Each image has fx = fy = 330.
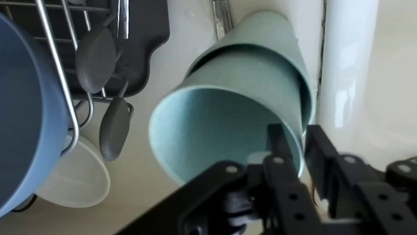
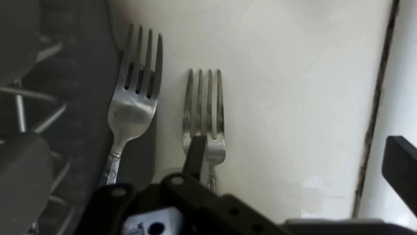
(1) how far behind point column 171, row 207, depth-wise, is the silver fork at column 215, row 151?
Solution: 3.6 inches.
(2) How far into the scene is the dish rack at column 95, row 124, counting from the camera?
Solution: 7.9 inches.
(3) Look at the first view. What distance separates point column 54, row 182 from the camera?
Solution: 18.3 inches.
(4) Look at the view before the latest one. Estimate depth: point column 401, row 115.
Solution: 13.1 inches.
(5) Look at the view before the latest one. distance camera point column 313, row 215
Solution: 3.5 inches.
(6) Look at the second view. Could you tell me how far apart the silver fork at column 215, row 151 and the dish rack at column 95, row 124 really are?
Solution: 2.9 inches.
